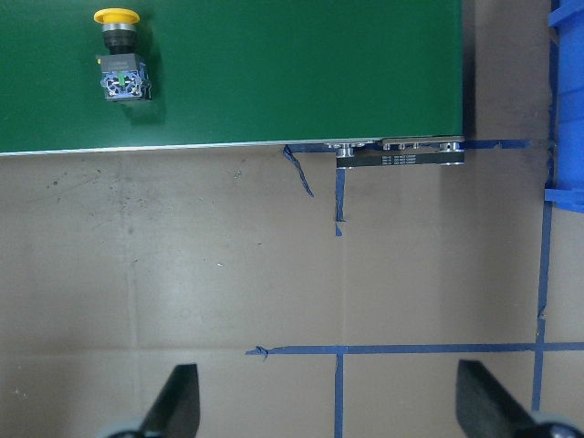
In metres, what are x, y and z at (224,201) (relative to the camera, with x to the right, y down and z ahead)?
(-0.081, -0.021, 0.492)

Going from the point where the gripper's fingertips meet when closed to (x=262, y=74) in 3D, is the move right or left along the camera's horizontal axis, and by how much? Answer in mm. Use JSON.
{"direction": "left", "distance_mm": 42}

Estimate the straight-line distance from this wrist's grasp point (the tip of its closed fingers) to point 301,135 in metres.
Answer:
0.286

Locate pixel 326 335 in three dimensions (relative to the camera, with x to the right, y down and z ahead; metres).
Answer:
(0.039, 0.139, 0.507)

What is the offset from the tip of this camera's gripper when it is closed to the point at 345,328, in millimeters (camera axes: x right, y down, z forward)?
(50, 73, 346)

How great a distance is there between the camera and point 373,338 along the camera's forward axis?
0.507 m

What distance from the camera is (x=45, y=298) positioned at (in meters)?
0.508

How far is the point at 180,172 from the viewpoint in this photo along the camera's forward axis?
48.9 cm

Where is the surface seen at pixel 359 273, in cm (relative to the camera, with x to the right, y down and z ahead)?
(7.8, 6.4, 49.8)

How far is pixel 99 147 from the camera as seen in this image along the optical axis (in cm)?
41.6

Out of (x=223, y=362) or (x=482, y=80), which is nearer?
(x=482, y=80)

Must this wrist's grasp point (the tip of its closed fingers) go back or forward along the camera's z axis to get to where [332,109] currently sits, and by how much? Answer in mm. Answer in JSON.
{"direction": "forward", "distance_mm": 248}

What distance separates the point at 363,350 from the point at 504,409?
411 mm

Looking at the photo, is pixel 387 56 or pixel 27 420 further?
pixel 27 420

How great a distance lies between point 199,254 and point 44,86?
0.764 ft

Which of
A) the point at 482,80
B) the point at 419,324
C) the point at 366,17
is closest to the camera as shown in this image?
the point at 366,17

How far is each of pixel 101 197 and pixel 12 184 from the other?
0.348ft

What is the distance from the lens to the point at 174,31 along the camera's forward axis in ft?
1.330

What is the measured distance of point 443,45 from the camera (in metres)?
0.401

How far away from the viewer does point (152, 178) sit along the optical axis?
0.490m

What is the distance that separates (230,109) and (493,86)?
29.3 centimetres

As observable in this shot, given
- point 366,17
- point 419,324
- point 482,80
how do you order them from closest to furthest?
point 366,17 → point 482,80 → point 419,324

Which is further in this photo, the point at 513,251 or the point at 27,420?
the point at 27,420

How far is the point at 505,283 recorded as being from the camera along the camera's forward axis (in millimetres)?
497

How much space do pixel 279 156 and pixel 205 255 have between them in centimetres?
14.5

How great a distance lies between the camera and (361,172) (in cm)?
48.5

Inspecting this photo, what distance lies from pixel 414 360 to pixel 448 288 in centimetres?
9.6
